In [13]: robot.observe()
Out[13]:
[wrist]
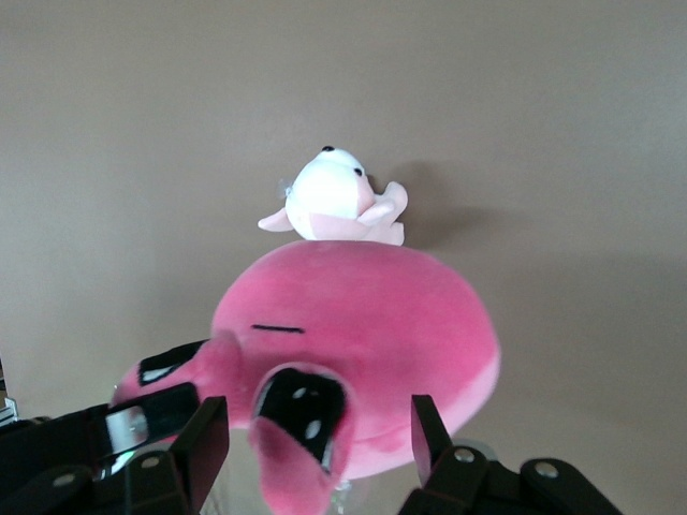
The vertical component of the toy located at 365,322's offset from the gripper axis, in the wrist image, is 3.5 cm up.
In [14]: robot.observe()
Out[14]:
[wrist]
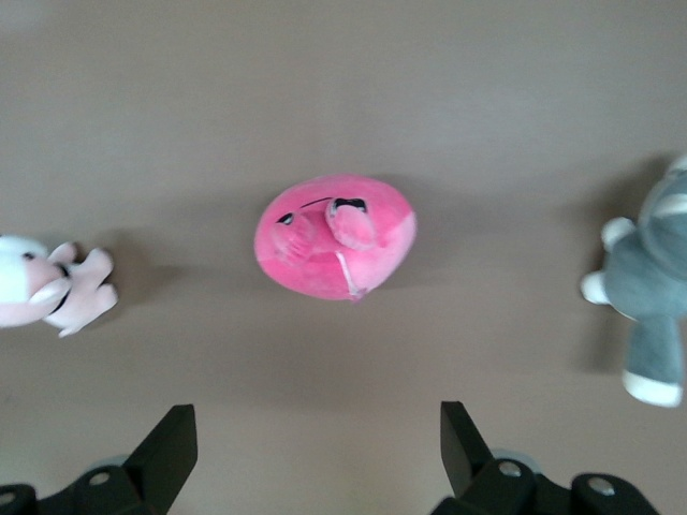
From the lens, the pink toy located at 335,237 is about 39.9 cm away.
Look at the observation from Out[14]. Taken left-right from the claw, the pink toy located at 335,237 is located 0.3 cm right.
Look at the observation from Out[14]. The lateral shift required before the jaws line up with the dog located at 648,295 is 34.6 cm right.
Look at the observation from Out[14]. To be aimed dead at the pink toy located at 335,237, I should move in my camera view up.
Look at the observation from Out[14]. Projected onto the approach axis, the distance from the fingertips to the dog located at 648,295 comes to 28.6 cm.
